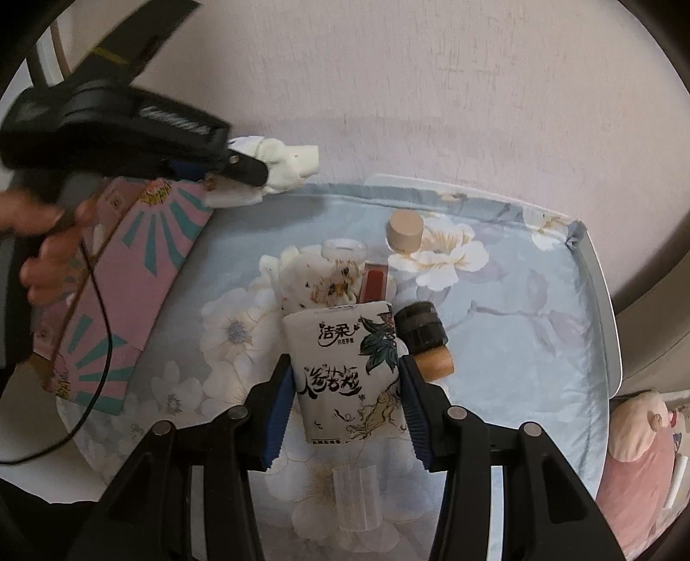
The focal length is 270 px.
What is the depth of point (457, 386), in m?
0.187
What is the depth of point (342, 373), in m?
0.101
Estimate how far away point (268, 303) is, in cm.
24.1
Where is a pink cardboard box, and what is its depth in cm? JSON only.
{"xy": [130, 276], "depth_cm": 19.0}
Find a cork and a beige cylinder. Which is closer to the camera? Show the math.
Cork: at (436, 365), depth ≈ 16.8 cm
Beige cylinder: at (404, 231), depth ≈ 23.9 cm
Depths: 16.8 < 23.9
Answer: cork
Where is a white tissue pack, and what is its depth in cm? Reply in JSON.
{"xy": [341, 341], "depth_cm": 10.4}
